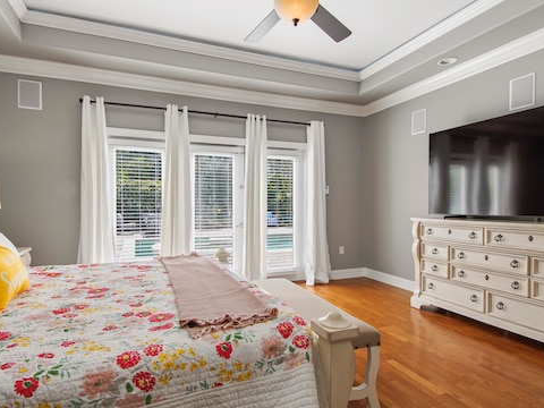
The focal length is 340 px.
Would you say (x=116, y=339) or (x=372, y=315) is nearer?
(x=116, y=339)

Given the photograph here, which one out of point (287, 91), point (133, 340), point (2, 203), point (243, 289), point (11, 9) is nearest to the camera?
point (133, 340)

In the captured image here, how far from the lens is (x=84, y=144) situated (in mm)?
3584

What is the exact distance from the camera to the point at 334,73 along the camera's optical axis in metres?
4.29

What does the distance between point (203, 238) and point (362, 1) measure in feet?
9.84

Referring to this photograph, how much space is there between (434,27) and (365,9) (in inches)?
30.5

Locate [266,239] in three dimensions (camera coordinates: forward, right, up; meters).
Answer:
(4.58, -0.07, -0.48)

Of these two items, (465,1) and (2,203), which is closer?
(465,1)

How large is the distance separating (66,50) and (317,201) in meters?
3.28

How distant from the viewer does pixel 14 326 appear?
1.34 metres

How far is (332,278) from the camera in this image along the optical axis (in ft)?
16.1

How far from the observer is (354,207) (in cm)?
511

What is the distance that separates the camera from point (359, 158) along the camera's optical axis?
5162 millimetres

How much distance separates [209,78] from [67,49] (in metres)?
1.40

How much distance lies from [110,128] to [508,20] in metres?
3.84

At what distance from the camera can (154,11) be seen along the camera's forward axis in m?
3.02

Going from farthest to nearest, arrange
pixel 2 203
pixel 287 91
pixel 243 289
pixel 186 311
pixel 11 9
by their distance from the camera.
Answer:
pixel 287 91, pixel 2 203, pixel 11 9, pixel 243 289, pixel 186 311

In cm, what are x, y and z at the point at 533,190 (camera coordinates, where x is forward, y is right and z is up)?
(282, 210, 10)

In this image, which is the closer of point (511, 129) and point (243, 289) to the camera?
point (243, 289)

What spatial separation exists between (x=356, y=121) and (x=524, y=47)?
2.27 m

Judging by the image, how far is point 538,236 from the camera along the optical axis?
2599 millimetres

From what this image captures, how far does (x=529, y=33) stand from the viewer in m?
2.95

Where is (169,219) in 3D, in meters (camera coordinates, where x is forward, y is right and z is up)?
(3.91, -1.18, -0.18)
